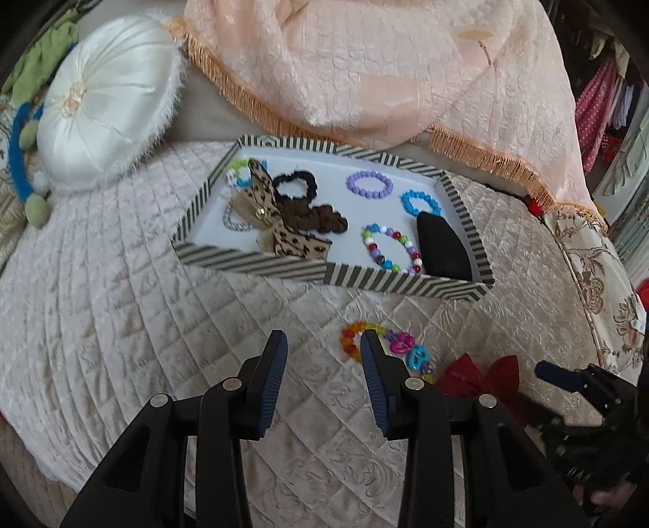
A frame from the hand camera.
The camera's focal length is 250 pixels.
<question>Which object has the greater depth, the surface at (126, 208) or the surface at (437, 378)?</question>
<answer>surface at (126, 208)</answer>
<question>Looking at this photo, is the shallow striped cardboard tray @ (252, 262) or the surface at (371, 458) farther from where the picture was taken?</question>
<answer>shallow striped cardboard tray @ (252, 262)</answer>
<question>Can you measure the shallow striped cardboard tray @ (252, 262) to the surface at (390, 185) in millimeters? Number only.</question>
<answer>236</answer>
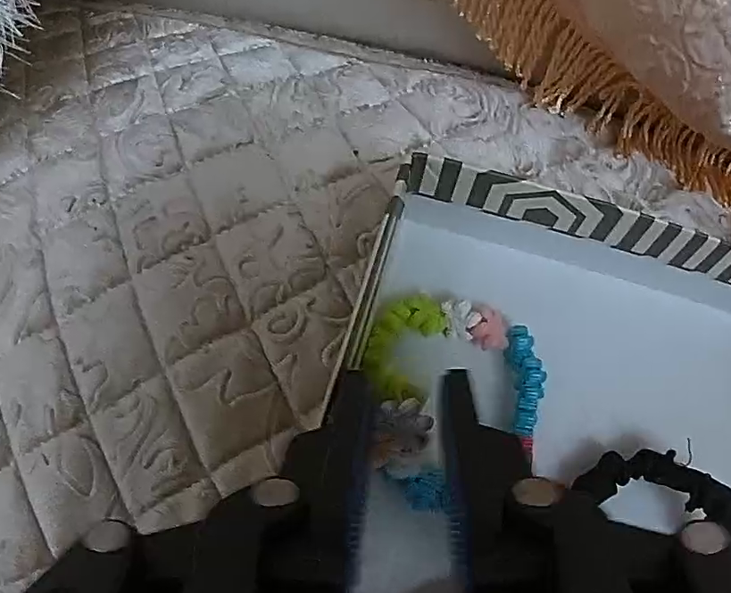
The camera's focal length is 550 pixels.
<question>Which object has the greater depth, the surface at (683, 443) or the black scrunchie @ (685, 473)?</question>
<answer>surface at (683, 443)</answer>
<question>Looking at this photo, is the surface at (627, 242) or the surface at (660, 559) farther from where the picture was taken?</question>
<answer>surface at (627, 242)</answer>
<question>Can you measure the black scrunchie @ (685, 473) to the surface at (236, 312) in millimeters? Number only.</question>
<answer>147</answer>
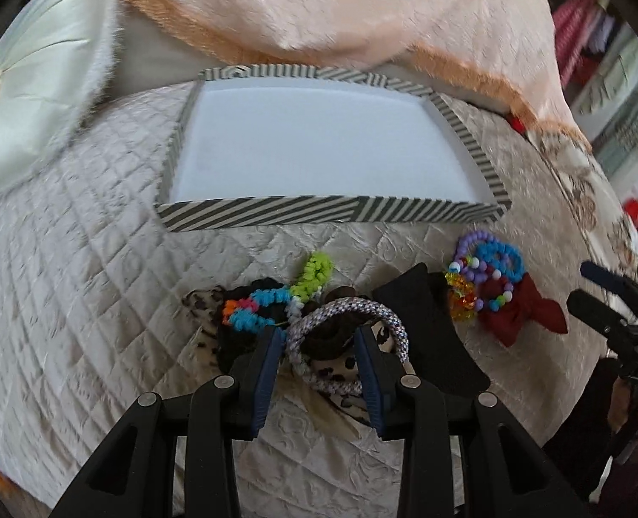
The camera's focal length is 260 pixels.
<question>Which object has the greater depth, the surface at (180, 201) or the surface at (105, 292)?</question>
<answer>surface at (180, 201)</answer>
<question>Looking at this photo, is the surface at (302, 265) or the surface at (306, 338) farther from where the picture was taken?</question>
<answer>surface at (302, 265)</answer>
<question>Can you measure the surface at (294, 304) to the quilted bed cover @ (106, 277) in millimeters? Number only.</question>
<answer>156</answer>
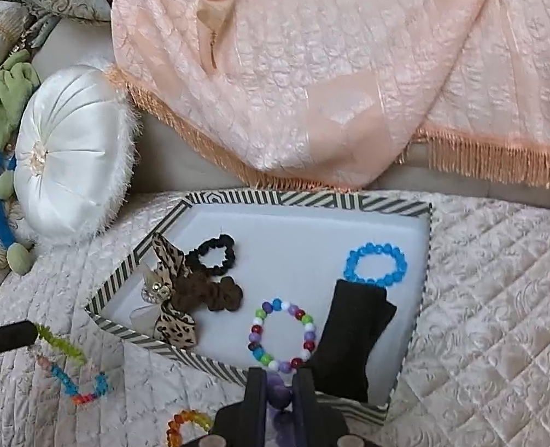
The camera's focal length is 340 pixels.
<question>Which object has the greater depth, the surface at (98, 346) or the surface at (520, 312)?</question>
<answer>surface at (98, 346)</answer>
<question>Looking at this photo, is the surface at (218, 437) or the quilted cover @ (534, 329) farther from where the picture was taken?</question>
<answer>quilted cover @ (534, 329)</answer>
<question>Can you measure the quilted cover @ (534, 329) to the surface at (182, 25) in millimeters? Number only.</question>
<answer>544</answer>
